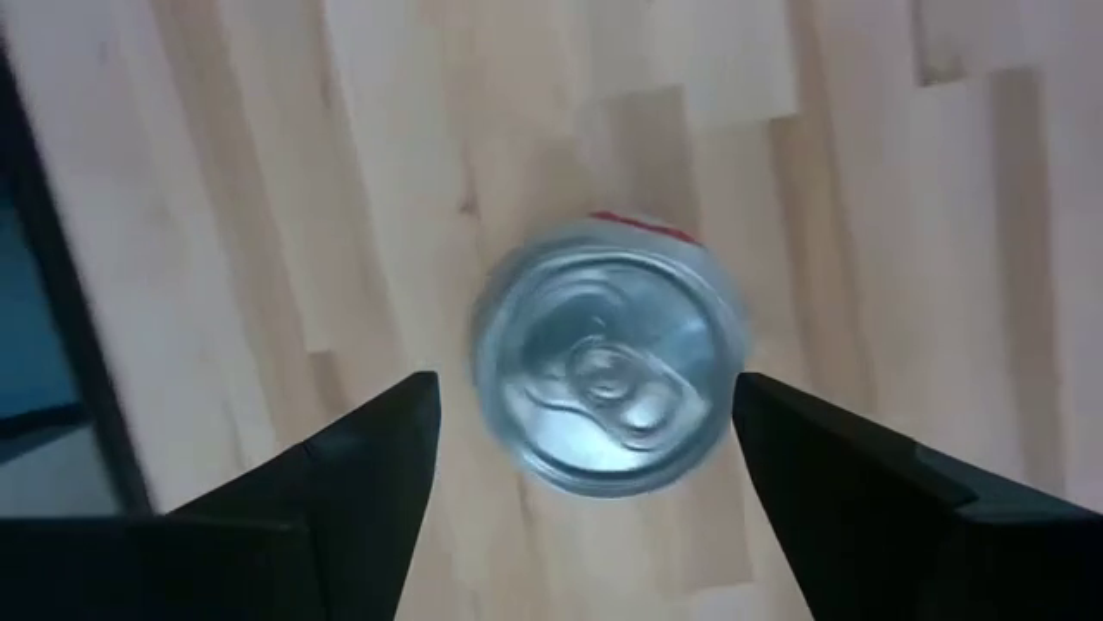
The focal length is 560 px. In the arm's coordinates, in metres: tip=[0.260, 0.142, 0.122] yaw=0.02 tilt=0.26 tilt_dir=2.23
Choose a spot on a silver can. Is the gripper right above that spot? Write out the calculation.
Silver can: at (607, 361)
Going straight down, the gripper lands at: (603, 394)
Gap right in the picture ≈ 0.001 m
Gap up in the picture ≈ 0.006 m
Picture right, in the arm's axes = (cos(yaw), sin(yaw)) = (cos(0.02), sin(0.02)) = (1.000, 0.020)
Picture up, in the arm's axes = (-sin(yaw), cos(yaw)) = (-0.020, 1.000)
Move = gap right × picture right + gap up × picture up = 0.001 × (1.000, 0.020) + 0.006 × (-0.020, 1.000) = (0.001, 0.006) m
New position = tip + move = (0.260, 0.142) + (0.001, 0.006) = (0.261, 0.148) m
Distance to move = √(0.001² + 0.006²) = 0.006 m
Lined up (within 0.02 m)? 0.006 < 0.02, so yes
